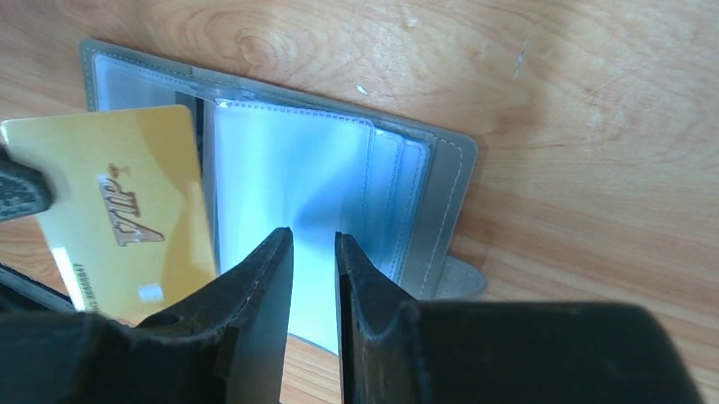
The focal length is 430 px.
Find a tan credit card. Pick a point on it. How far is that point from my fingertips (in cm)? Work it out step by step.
Where the fingertips would meet: pixel (312, 239), depth ≈ 14.9 cm
Tan credit card: pixel (125, 229), depth ≈ 14.8 cm
Forward = object depth - fingertip depth = 14.8 - 14.9 = -0.1 cm
Right of the fingertips ≈ -6.4 cm
Down from the fingertips ≈ -0.3 cm
Total distance = sqrt(forward^2 + right^2 + down^2) = sqrt((-0.1)^2 + (-6.4)^2 + (-0.3)^2) = 6.4 cm
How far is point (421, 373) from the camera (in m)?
0.032
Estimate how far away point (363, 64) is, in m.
0.131
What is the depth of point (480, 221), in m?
0.135
